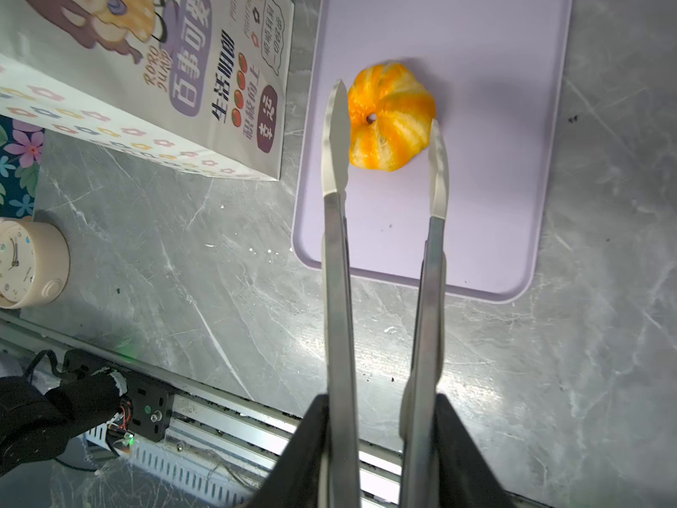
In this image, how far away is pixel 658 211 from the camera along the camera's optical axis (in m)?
0.23

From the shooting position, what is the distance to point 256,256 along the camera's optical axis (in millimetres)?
389

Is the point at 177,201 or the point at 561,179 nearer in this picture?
the point at 561,179

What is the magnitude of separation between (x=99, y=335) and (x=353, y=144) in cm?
47.1

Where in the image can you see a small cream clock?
[19,263]

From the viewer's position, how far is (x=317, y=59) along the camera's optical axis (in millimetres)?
350

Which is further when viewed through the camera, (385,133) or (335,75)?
(335,75)

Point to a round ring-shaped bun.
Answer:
(386, 123)

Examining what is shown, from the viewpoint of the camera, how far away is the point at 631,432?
23.7 centimetres

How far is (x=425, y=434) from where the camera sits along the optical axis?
77 millimetres

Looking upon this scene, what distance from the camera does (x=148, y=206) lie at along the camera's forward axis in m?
0.46

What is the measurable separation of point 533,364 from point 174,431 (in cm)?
46.2

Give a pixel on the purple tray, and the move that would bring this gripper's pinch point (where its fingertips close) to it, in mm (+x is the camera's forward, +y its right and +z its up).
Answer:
[460,246], offset (196, 119, 56)

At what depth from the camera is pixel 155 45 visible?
0.703 ft

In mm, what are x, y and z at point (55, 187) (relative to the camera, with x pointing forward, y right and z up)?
(525, -446, 101)

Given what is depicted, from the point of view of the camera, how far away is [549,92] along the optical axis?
0.26 meters

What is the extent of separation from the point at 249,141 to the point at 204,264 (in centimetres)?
18.5

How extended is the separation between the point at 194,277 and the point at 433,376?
1.339ft

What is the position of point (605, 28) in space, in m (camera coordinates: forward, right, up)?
(0.240, 0.264, 0.210)

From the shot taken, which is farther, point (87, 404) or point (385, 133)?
point (87, 404)
